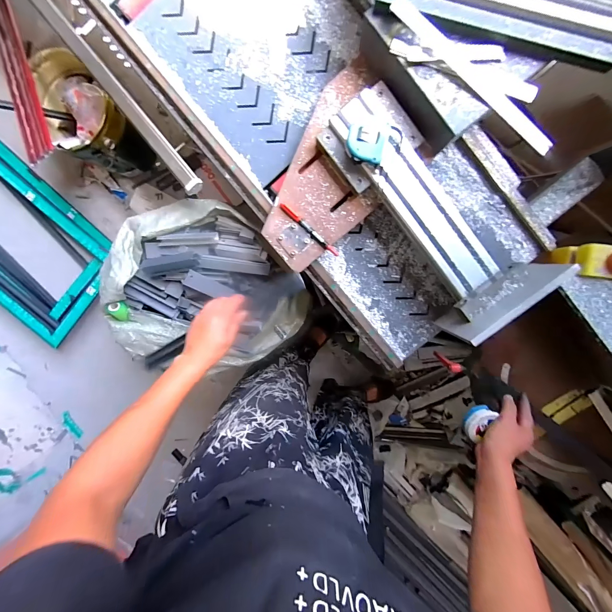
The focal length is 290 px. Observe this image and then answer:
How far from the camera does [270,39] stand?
21.81 inches

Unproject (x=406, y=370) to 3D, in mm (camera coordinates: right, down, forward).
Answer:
(448, 289, 1307)

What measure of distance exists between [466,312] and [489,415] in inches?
7.46

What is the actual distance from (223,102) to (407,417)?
136.3 cm

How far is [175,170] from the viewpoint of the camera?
58.6 cm

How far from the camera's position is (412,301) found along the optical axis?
60.5cm

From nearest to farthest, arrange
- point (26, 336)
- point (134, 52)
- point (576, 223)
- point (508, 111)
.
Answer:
point (508, 111), point (134, 52), point (576, 223), point (26, 336)

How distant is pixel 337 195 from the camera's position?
1.771 feet

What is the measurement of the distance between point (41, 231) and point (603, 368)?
203.3 centimetres

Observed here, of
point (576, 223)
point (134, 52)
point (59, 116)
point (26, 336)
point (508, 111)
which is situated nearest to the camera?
point (508, 111)

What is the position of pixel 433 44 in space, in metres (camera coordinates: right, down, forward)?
(0.185, -0.381, 0.428)

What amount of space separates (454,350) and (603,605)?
131.7 cm

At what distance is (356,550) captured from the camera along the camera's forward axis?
25.9 cm

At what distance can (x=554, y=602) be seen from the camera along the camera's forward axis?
1.352 m

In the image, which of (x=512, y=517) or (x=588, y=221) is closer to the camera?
(x=512, y=517)

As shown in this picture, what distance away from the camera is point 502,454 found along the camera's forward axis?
0.463m

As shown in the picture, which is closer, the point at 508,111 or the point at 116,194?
the point at 508,111

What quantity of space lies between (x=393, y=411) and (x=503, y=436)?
90.3 cm

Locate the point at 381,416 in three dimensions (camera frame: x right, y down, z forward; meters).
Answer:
(0.345, 0.504, 1.338)

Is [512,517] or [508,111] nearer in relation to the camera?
[512,517]

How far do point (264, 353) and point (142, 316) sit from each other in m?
0.302

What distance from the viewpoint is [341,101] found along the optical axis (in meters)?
0.519

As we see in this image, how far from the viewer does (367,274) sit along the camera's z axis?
0.603 m
